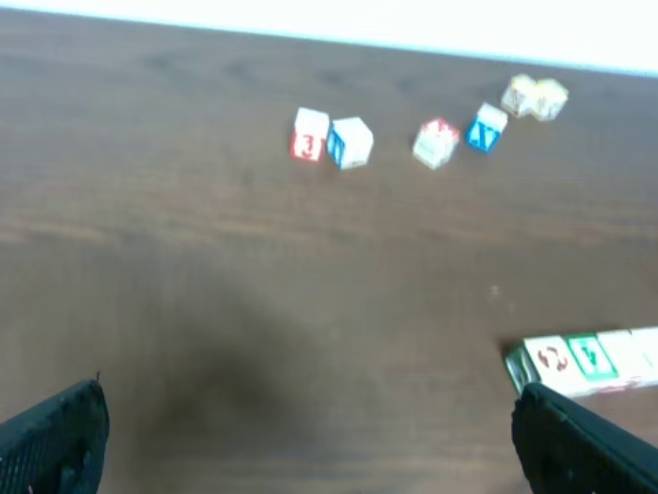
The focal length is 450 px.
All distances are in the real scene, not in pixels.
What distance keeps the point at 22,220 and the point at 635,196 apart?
583 mm

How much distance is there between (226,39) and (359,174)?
10.39 inches

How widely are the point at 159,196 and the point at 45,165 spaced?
98mm

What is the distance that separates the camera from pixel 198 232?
341mm

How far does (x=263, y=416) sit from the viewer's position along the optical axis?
26.4 centimetres

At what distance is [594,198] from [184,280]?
0.419m

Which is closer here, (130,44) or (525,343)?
(525,343)

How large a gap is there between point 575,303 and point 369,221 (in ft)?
0.598

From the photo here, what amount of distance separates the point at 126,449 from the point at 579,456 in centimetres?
23.6

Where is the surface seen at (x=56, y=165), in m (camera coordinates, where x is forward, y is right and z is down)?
(0.356, -0.224, -0.067)

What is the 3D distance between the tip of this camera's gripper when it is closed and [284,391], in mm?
191

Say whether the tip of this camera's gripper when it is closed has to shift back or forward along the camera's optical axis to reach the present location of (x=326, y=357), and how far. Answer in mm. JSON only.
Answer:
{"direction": "forward", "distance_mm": 202}

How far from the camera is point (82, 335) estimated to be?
0.892 ft

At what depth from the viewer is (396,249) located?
1.221 feet

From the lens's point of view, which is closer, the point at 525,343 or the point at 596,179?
the point at 525,343

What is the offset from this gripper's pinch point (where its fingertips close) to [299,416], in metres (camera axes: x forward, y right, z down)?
(0.174, -0.013, 0.069)

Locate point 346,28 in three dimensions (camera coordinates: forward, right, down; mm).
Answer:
(570, 21, -280)

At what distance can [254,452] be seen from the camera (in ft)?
0.823

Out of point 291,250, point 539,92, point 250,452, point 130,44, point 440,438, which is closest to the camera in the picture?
point 250,452

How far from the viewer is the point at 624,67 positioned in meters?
0.710

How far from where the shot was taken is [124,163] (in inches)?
14.64

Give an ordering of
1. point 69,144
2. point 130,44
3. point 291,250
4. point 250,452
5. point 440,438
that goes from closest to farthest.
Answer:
point 250,452, point 440,438, point 291,250, point 69,144, point 130,44

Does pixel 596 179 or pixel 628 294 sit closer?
pixel 628 294

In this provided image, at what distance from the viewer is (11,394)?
24.2cm

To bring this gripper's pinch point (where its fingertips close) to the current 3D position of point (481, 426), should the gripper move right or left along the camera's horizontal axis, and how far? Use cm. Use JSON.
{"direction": "right", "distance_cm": 10.3}

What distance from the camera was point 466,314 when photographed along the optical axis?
34.3 cm

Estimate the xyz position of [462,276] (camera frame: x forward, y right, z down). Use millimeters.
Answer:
(368, 109, 24)
